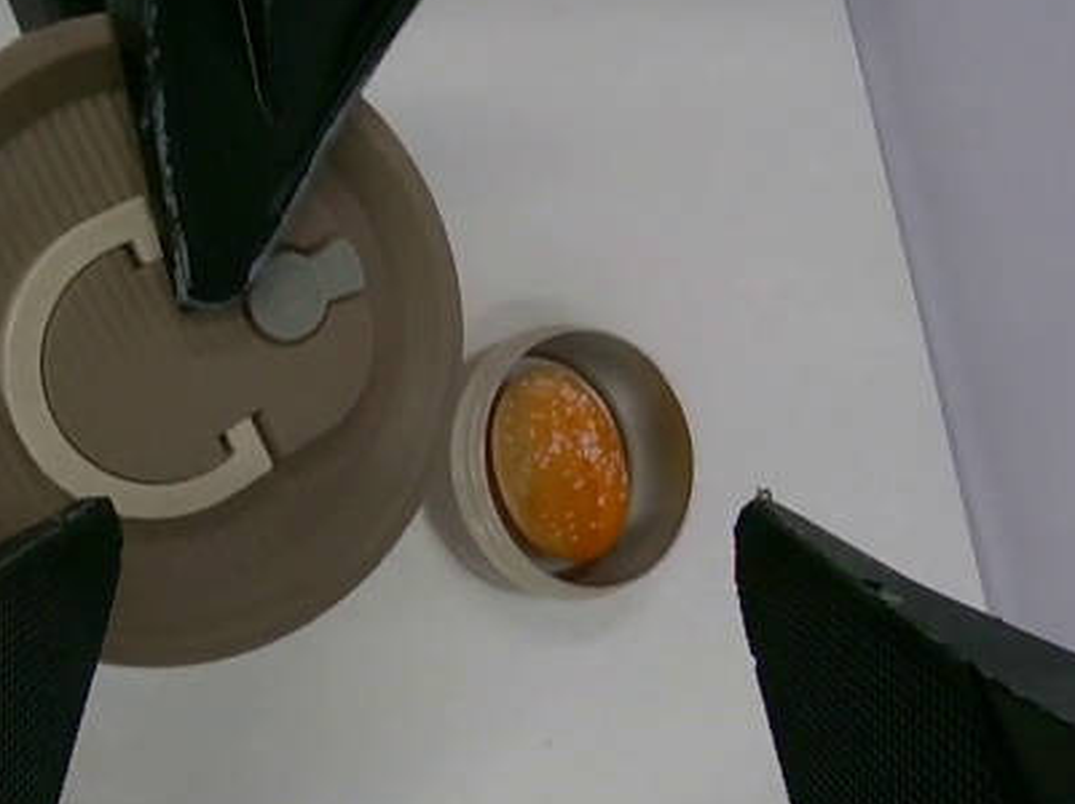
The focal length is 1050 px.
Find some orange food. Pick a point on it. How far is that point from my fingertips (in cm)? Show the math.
Where the fingertips would meet: pixel (418, 516), depth: about 14.9 cm
Orange food: pixel (556, 443), depth: about 43.2 cm
Ahead = object depth - fingertip depth = 43.2 - 14.9 = 28.3 cm
Right of the fingertips: about 4.9 cm
Down from the fingertips: about 0.9 cm
Straight-line distance = sqrt(ahead^2 + right^2 + down^2) = sqrt(28.3^2 + 4.9^2 + 0.9^2) = 28.7 cm
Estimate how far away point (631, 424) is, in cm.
46.7
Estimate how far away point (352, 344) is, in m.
0.207
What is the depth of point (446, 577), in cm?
45.4
